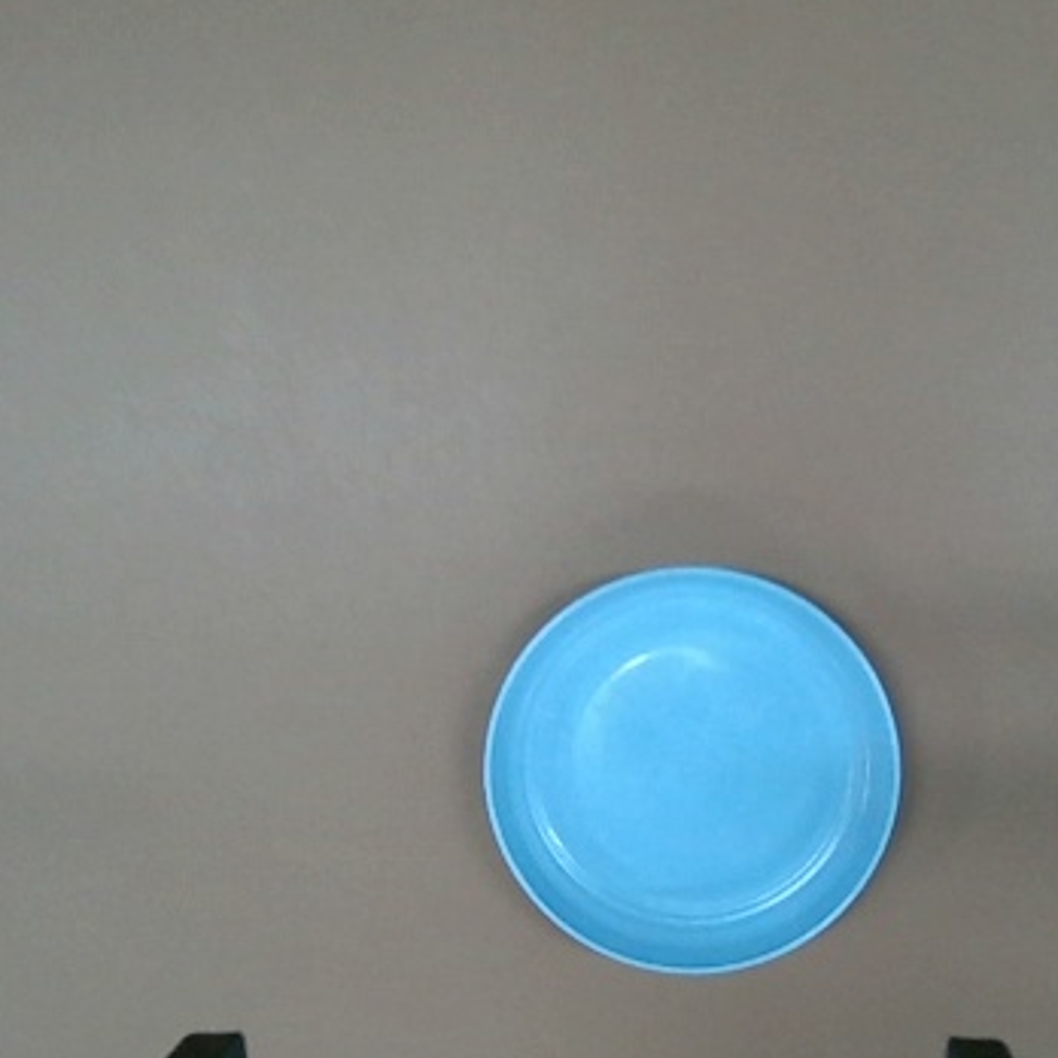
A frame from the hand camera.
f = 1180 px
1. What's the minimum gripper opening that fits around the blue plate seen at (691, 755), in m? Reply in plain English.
The true width of the blue plate seen at (691, 755) is 0.20 m.
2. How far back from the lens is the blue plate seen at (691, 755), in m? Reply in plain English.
The depth at the blue plate seen at (691, 755) is 0.59 m.
